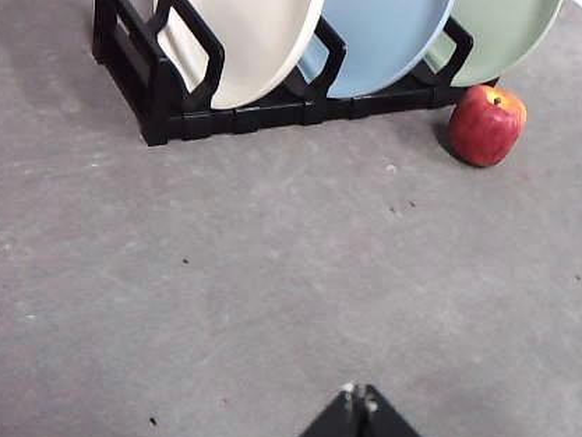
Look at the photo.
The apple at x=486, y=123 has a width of 6.6 centimeters.
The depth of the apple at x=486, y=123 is 59.6 centimeters.
